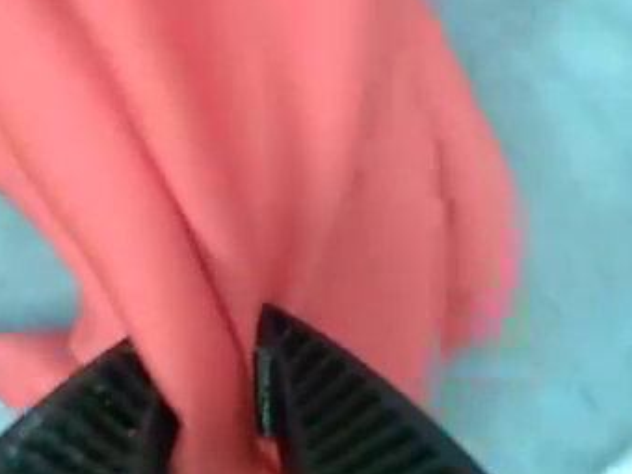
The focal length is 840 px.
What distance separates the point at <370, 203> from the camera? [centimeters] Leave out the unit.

16.8

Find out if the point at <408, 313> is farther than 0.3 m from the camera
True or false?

False

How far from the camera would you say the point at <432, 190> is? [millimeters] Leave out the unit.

171

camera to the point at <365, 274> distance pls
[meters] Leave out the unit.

0.173

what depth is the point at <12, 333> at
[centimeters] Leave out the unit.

20.9

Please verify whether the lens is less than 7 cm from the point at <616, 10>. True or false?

False

